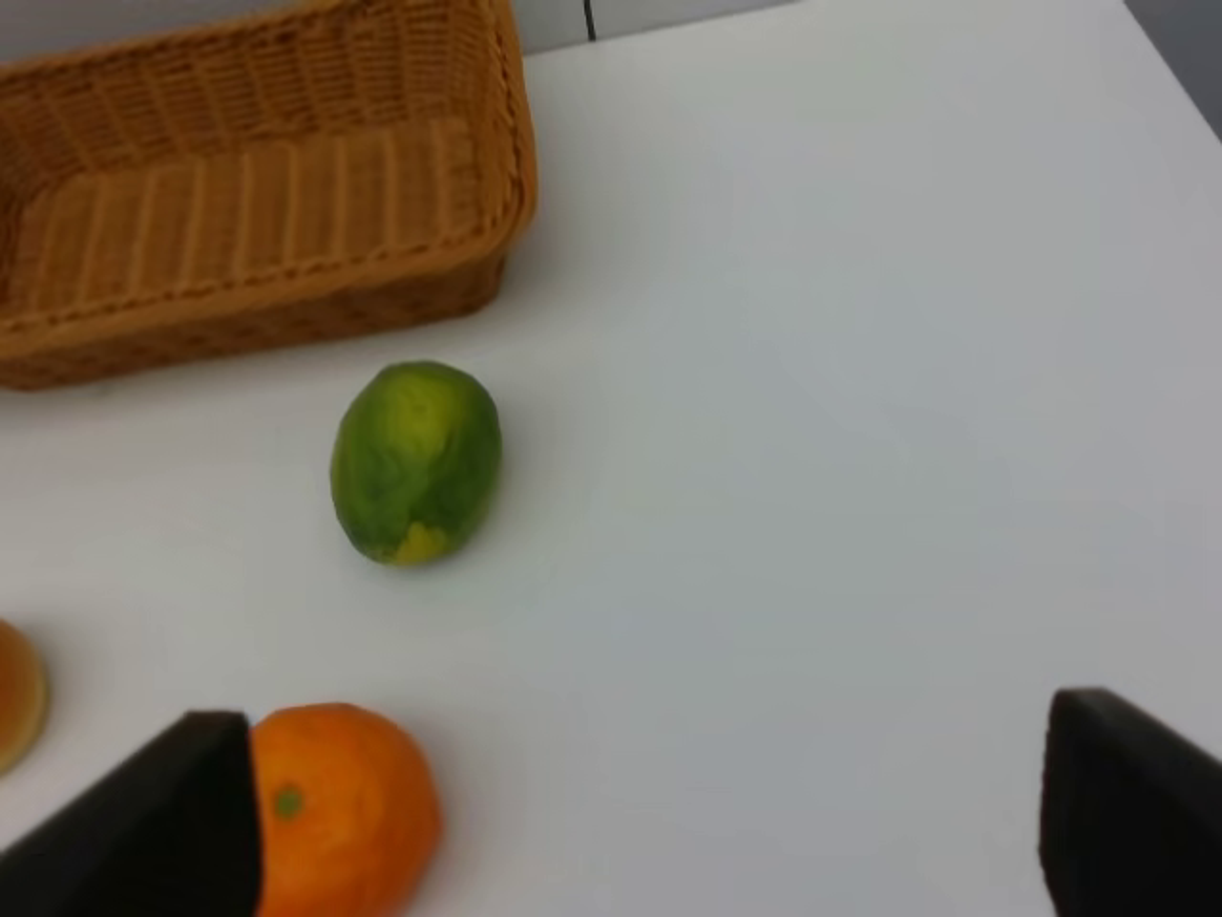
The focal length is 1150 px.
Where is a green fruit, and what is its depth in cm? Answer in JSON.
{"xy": [417, 463], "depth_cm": 41.8}
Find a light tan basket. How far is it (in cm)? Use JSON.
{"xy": [249, 213], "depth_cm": 58.2}
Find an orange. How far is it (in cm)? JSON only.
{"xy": [344, 812], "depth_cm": 34.7}
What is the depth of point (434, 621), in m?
0.44
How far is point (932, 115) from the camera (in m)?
0.57
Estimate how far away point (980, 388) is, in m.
0.47
